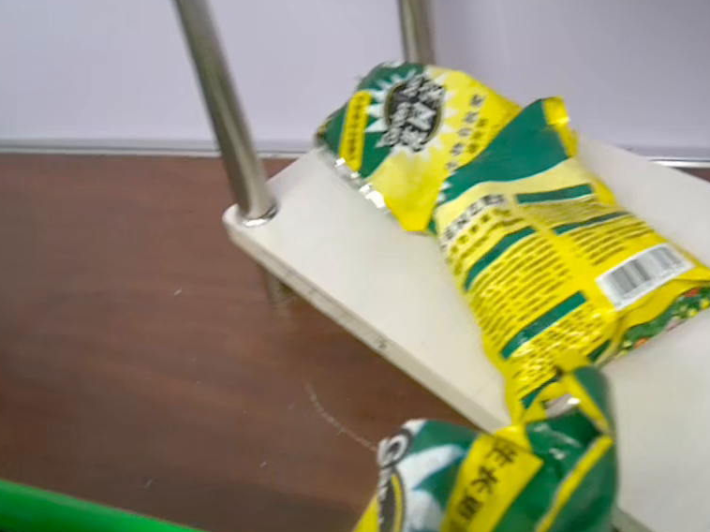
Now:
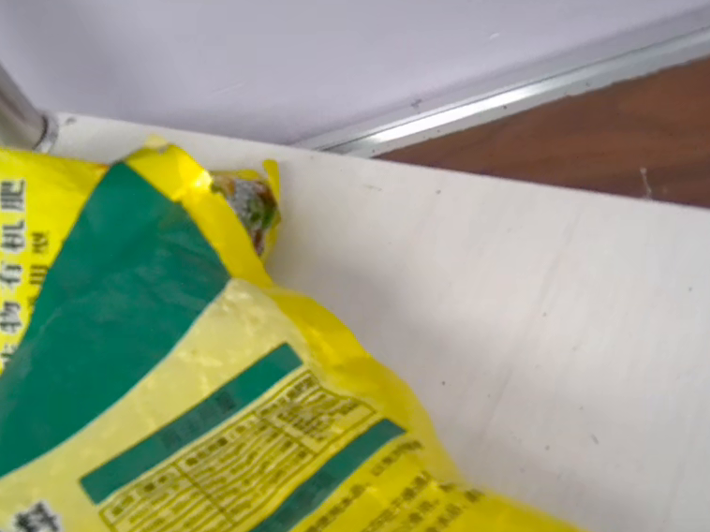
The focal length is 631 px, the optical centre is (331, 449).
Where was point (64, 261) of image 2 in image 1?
[506, 129]
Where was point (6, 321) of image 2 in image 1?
[454, 150]
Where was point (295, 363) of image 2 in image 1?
[590, 192]
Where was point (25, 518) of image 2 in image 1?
[495, 194]
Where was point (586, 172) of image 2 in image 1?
out of view
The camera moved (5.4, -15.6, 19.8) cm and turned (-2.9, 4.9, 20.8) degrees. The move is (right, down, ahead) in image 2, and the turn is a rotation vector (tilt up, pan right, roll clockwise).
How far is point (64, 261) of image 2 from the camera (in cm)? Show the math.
Match in image 1: (506, 129)
Lens distortion: small, but non-square pixels can throw off triangulation
Depth: about 13.1 cm
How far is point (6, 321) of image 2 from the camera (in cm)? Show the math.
Match in image 1: (454, 150)
Lens distortion: small, but non-square pixels can throw off triangulation
Depth: about 14.6 cm
